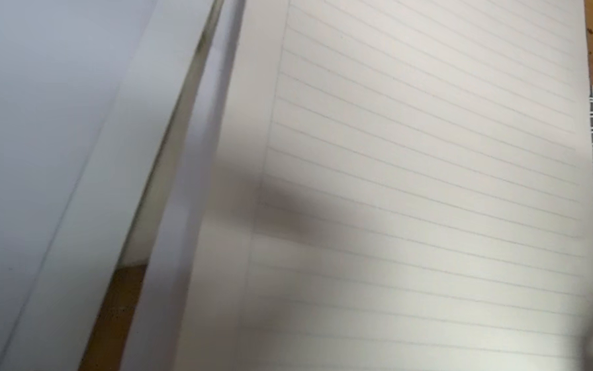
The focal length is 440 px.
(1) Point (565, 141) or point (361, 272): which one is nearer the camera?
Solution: Point (361, 272).
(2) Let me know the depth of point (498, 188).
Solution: 18.5 cm.
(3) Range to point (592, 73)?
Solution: 23.0 cm.
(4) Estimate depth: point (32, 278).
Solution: 12.4 cm.
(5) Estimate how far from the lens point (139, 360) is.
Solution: 12.8 cm.
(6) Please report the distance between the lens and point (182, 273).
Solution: 13.5 cm.
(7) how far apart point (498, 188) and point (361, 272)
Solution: 7.7 cm.
